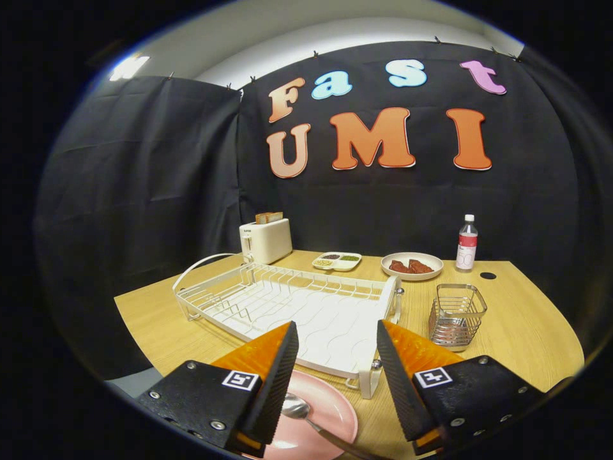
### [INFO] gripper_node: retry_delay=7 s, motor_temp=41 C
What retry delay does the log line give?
7 s

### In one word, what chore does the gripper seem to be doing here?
Tidying

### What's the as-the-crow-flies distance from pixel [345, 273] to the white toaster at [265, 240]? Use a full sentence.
In the real scene, pixel [345, 273] and the white toaster at [265, 240] are separated by 0.297 metres, point to point.

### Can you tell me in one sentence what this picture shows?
A two-jawed gripper reaches over a wooden table holding a white dish rack, a pink plate with a spoon, a toaster, a wire basket, a bottle and a dish of food, with colorful letters on a black curtain behind.

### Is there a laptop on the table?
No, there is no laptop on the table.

